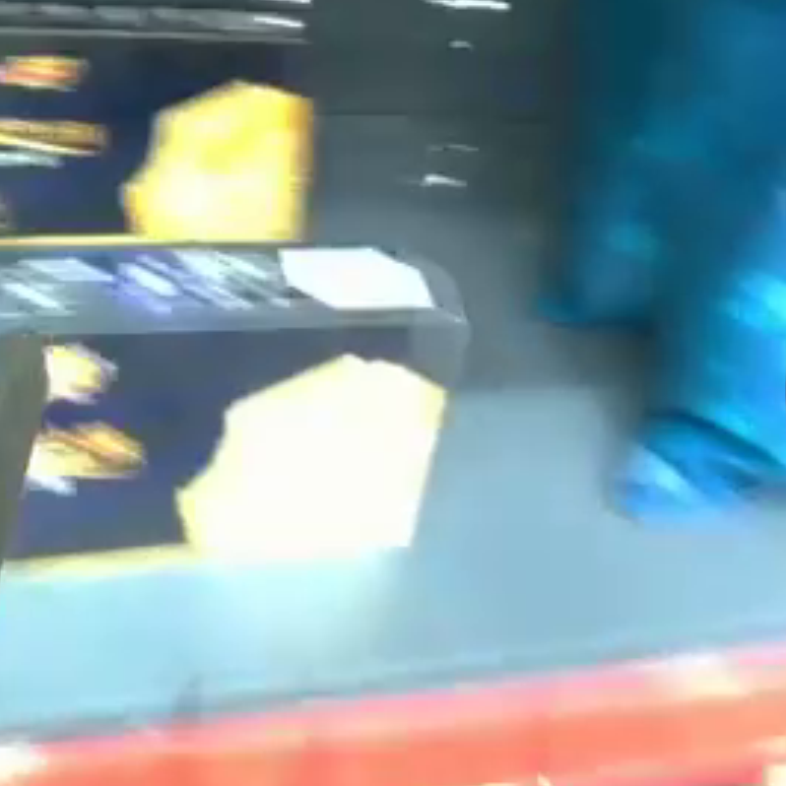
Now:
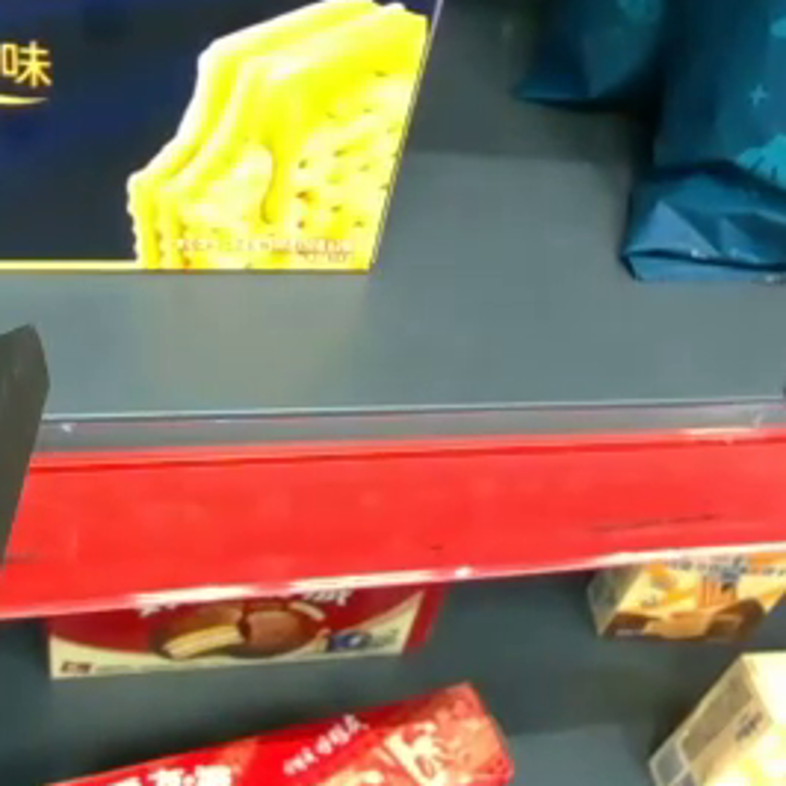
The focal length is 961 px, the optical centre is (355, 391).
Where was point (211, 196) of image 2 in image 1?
[262, 501]
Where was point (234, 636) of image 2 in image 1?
hidden
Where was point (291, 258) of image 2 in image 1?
[328, 529]
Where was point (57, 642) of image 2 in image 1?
hidden
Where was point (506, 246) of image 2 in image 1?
[513, 494]
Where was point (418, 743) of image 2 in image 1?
out of view
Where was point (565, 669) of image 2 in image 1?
hidden
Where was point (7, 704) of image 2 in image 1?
out of view
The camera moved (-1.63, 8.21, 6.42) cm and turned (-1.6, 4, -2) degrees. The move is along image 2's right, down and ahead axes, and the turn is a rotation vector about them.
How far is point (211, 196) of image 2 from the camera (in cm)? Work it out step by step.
In image 1: (262, 501)
Lens distortion: small
Without the rotation = (262, 501) rotated by (1.6, -4, 2) degrees = (191, 470)
Disparity in y = 470 - 196 = 274 px
Pixels from centre = 470 - 391 = 79 px
Depth = (focal length · move down - pixels from centre · move ahead) / disparity = (961 · 8.21 - 79 · 6.42) / 274 = (7889.81 - 507.18) / 274 = 7382.63 / 274 = 26.9 cm
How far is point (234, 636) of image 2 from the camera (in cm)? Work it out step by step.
In image 1: hidden, so can't triangulate
Estimated depth ≈ 64.7 cm
